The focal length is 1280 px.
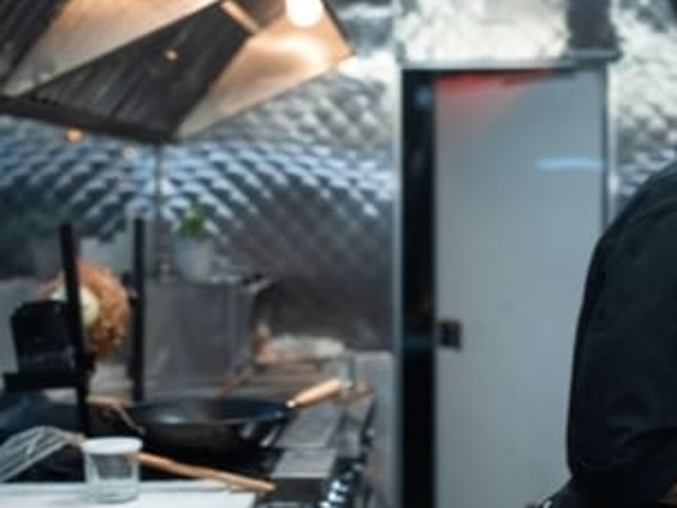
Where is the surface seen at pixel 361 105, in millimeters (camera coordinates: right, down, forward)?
(85, -522, 4599)

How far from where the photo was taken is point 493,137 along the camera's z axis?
15.5ft

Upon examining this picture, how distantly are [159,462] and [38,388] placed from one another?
48cm

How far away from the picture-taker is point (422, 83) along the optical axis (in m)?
4.80

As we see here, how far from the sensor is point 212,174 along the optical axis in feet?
15.3

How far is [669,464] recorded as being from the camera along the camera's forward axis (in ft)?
5.13

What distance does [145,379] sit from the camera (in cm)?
377

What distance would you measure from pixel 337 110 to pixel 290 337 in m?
0.82

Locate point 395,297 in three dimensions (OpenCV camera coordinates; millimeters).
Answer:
(203, 155, 4583)

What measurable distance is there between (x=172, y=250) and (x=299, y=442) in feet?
5.06

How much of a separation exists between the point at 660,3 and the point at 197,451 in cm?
272

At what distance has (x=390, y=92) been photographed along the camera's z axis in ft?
15.0

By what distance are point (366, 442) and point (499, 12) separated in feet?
5.56

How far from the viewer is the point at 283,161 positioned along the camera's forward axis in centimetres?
464

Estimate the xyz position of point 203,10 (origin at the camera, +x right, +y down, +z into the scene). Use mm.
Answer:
(-280, -511, 2785)

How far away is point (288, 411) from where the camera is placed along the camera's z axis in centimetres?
289

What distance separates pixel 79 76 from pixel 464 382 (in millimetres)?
2043

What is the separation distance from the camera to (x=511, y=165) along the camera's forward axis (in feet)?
15.4
